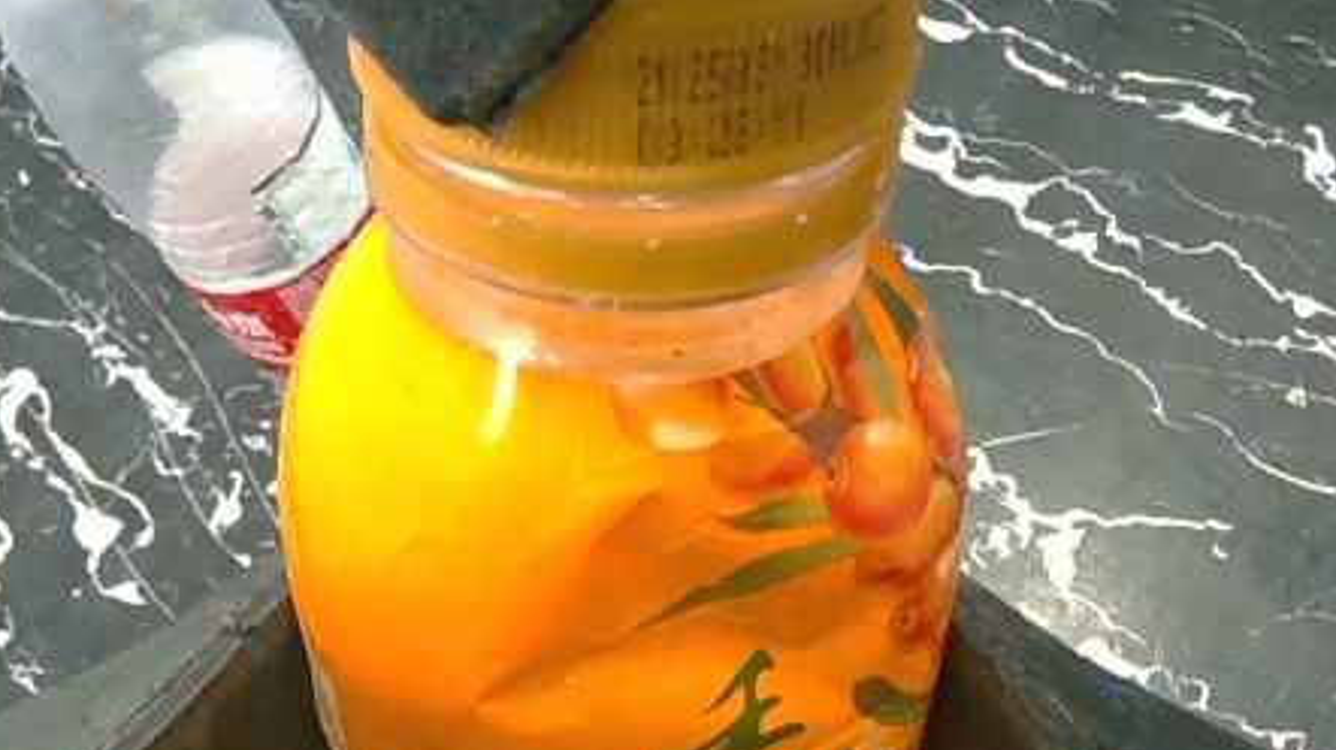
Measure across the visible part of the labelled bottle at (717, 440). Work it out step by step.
True size ~ 5.7 cm
Edges: (280, 477), (960, 421)
Size in pixels = sqrt((960 - 280)**2 + (477 - 421)**2) = 682 px
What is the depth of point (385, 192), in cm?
9.0
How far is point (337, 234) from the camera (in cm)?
36.4
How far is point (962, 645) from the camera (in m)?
0.12
